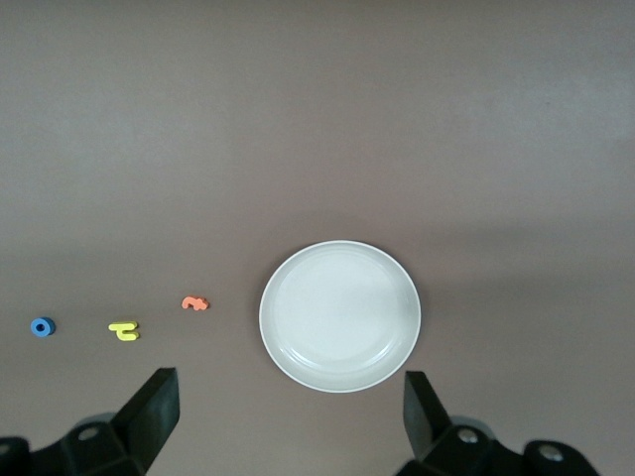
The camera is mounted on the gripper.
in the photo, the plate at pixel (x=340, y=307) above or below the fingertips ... above
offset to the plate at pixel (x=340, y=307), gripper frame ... right: 40 millimeters; down: 65 millimeters; forward: 319 millimeters
